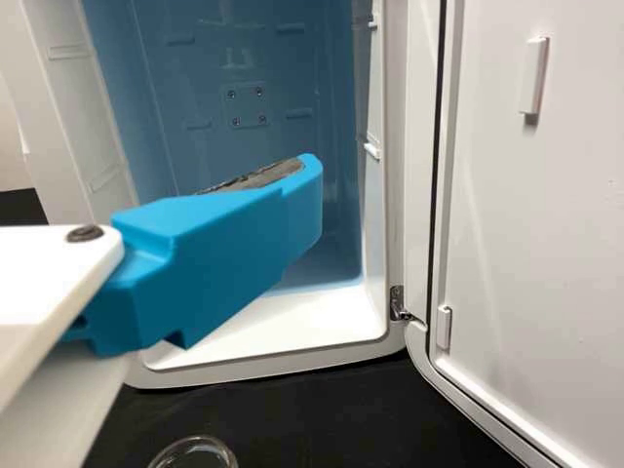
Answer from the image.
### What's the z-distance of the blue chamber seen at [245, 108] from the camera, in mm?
454

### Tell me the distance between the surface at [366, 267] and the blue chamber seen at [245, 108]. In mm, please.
212

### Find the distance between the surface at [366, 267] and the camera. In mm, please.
404

